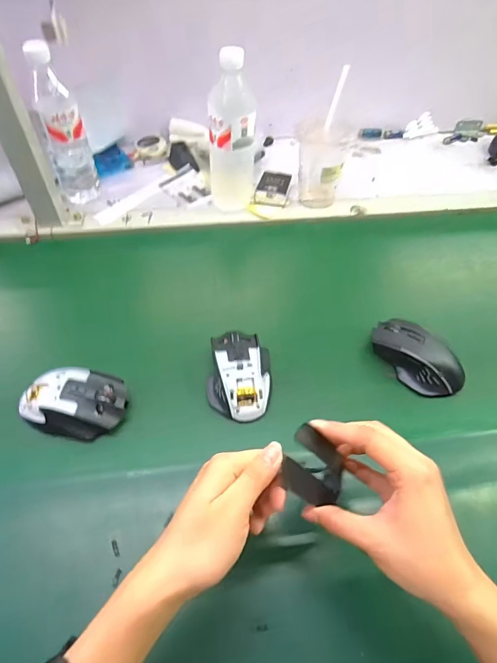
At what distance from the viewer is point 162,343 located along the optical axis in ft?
3.433

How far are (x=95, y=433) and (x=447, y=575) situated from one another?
34.4 cm

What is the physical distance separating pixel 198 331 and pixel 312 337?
0.296 m

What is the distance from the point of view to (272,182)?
69.9 cm

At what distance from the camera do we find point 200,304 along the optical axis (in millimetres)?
1032

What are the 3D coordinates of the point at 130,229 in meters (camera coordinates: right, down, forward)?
(-0.191, -0.165, 0.658)

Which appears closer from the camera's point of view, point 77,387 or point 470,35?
point 77,387

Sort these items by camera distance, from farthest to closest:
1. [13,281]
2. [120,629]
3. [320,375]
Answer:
[320,375]
[13,281]
[120,629]

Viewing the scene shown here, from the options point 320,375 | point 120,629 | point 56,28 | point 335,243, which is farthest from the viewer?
point 320,375

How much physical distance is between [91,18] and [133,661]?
2.788ft

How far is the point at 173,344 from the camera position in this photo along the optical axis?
3.459ft

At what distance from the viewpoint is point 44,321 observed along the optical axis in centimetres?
88.0

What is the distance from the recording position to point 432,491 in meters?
0.275

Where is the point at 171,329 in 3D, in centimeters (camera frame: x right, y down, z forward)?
(-19.7, -0.6, 104.1)

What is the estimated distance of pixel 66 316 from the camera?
908mm

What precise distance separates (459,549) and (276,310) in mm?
810

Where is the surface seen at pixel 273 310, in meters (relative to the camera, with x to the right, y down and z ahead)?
(0.064, -0.055, 1.051)

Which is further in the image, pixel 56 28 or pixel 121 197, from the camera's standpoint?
pixel 121 197

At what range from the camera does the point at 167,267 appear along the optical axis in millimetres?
973

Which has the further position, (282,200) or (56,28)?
(282,200)

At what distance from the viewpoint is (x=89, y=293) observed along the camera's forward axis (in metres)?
0.921

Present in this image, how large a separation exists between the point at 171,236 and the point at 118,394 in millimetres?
570

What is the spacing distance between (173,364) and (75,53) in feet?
2.241
